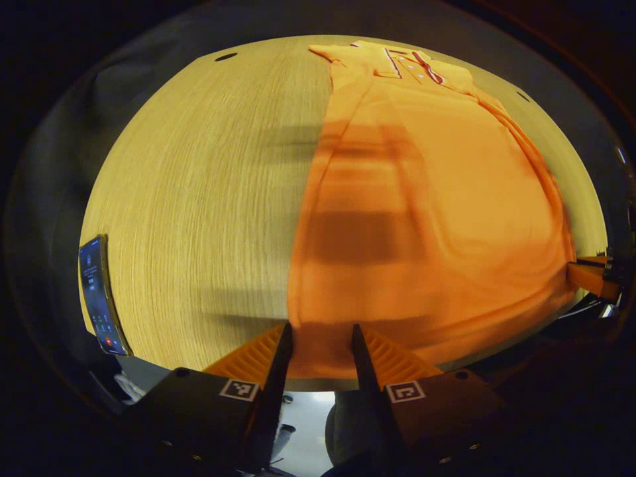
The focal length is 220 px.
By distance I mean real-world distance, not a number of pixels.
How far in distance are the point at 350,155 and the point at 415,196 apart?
0.225 feet

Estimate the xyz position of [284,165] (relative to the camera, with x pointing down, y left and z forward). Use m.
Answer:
(-0.072, 0.029, 0.174)

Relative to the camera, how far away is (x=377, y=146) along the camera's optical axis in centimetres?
17.2

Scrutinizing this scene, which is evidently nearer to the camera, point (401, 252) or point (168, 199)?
point (401, 252)

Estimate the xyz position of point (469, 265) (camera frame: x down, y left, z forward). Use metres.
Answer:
(0.025, -0.127, 0.144)

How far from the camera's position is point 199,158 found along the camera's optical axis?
0.599ft

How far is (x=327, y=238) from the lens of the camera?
6.15 inches

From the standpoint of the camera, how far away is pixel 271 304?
148 millimetres

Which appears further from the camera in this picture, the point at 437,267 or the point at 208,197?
the point at 208,197

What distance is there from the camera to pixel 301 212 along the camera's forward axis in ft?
0.532

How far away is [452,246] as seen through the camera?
0.485ft

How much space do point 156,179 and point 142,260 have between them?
0.103 m

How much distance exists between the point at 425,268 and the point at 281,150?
0.169m

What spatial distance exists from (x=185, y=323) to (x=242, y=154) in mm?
184

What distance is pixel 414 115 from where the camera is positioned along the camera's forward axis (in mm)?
184

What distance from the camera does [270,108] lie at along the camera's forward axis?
0.195 m

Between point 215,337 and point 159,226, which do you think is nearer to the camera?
point 215,337

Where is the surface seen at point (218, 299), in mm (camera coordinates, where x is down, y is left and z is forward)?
(55, 80, 149)

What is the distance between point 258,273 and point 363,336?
90 millimetres

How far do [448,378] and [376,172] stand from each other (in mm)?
170

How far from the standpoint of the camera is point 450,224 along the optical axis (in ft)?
0.498
